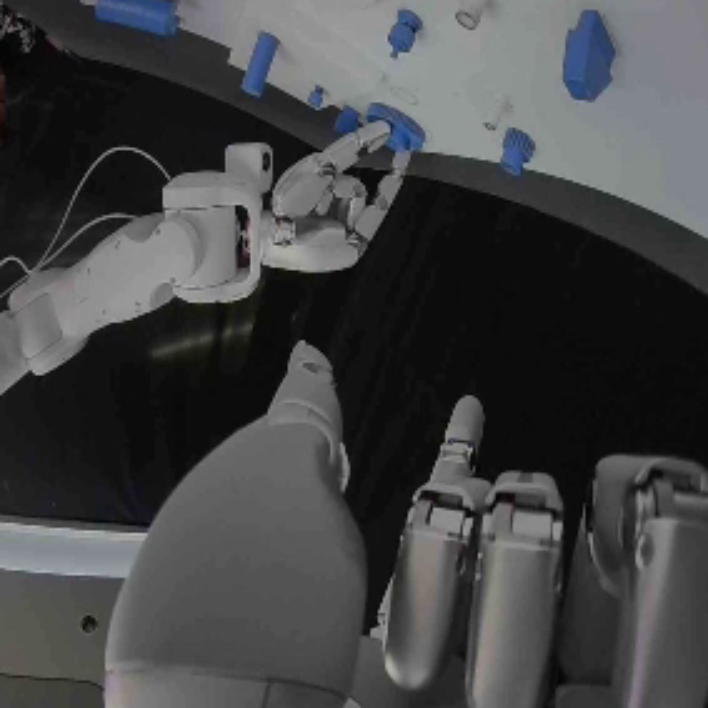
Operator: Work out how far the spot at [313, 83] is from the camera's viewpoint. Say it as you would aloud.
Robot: twenty-nine centimetres
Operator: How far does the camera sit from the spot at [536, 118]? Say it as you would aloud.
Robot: nineteen centimetres
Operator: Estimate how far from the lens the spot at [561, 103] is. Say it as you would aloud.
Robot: sixteen centimetres
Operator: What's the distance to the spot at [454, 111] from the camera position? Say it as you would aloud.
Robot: twenty-five centimetres
